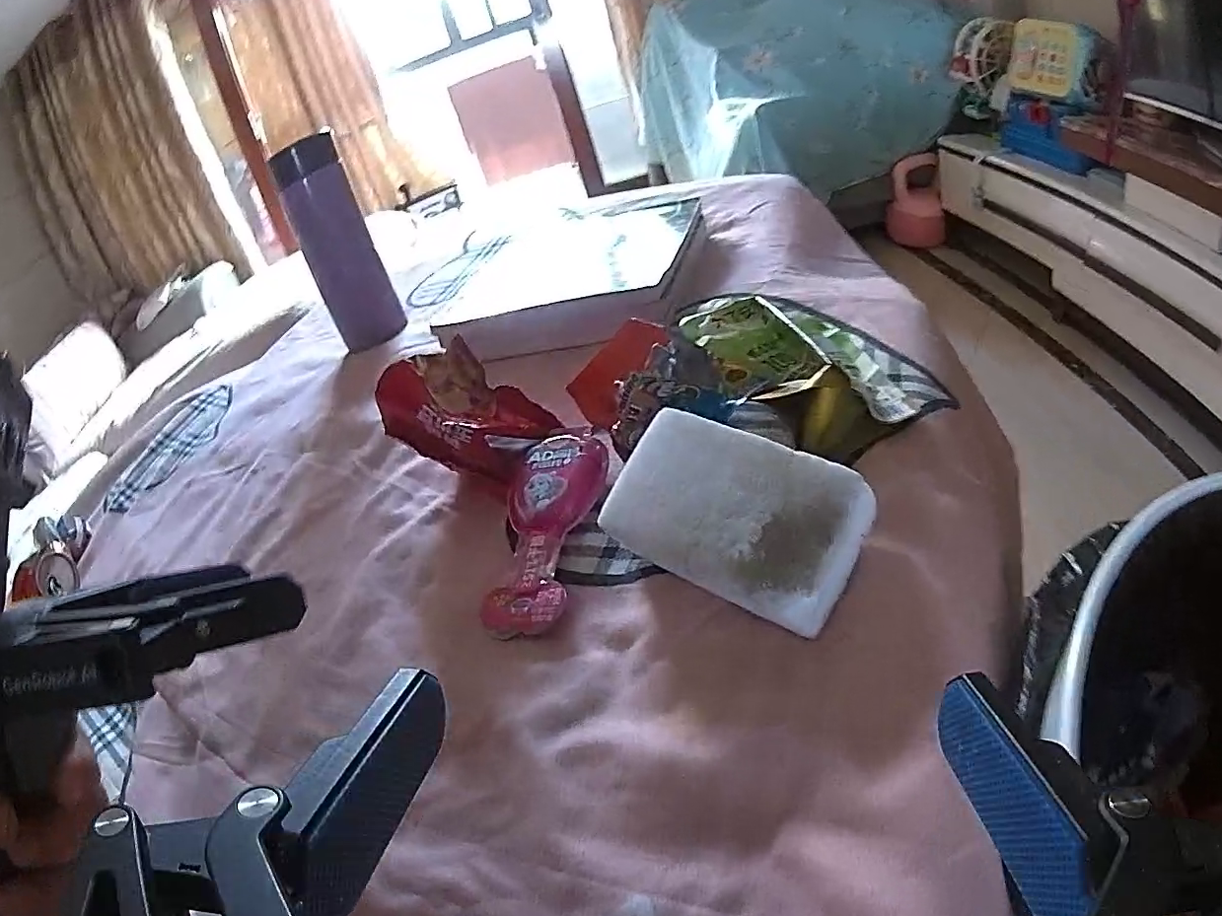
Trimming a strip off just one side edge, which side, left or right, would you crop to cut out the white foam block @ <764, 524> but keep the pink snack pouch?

right

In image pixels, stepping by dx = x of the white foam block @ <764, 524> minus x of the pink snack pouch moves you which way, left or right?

right

